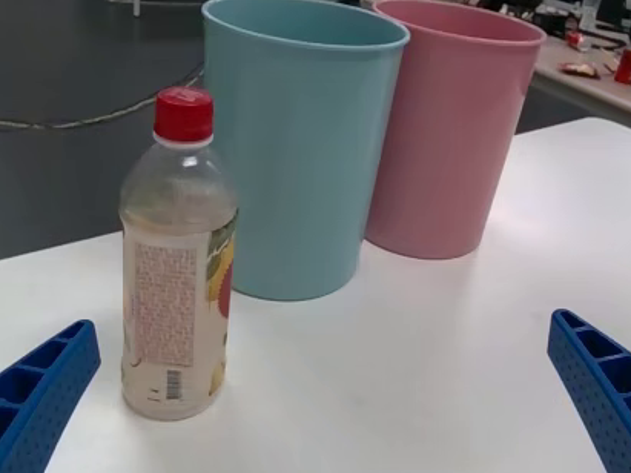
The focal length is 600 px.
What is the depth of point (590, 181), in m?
0.83
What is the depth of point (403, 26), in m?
0.50
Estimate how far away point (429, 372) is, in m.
0.44
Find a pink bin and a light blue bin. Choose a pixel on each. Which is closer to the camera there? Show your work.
Pink bin: at (449, 125), depth ~ 52.8 cm
Light blue bin: at (303, 137), depth ~ 43.7 cm
Comparison: 43.7 < 52.8
Answer: light blue bin
